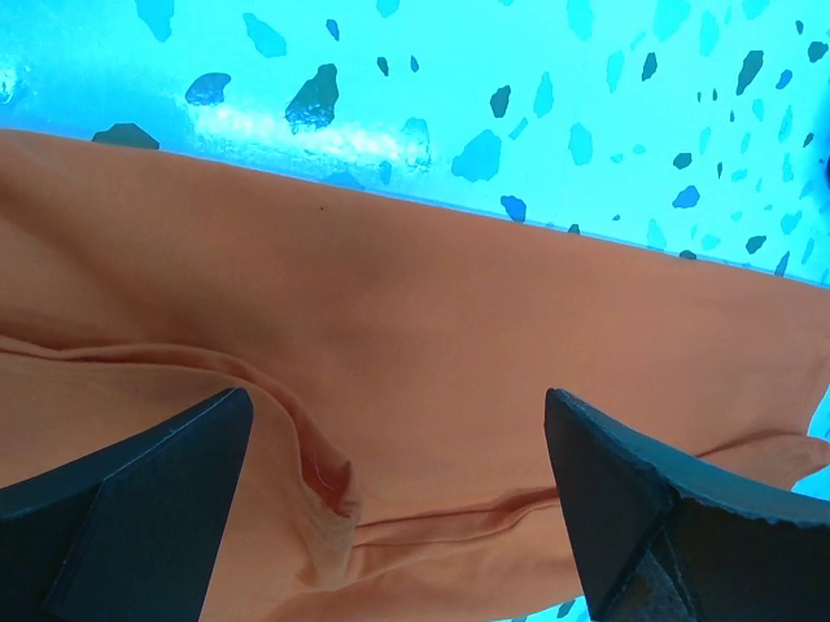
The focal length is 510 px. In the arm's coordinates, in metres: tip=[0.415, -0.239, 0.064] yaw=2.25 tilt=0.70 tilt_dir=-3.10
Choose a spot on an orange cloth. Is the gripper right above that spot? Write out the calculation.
Orange cloth: at (396, 336)
Where the gripper would land: (340, 344)
Offset right in the image ≈ 0.023 m
Offset up in the image ≈ 0.000 m
Image right, in the arm's axes = (cos(yaw), sin(yaw)) = (cos(2.25), sin(2.25)) = (-0.628, 0.778)
Image up, in the arm's axes = (-sin(yaw), cos(yaw)) = (-0.778, -0.628)
Move = offset right * image right + offset up * image up = 0.023 * (-0.628, 0.778) + 0.000 * (-0.778, -0.628) = (-0.014, 0.018) m
New position = tip + move = (0.415, -0.239) + (-0.014, 0.018) = (0.401, -0.221) m
Length of the move = sqrt((-0.014)^2 + 0.018^2) = 0.023 m
Lined up (within 0.02 m)? 0.023 >= 0.02, so no
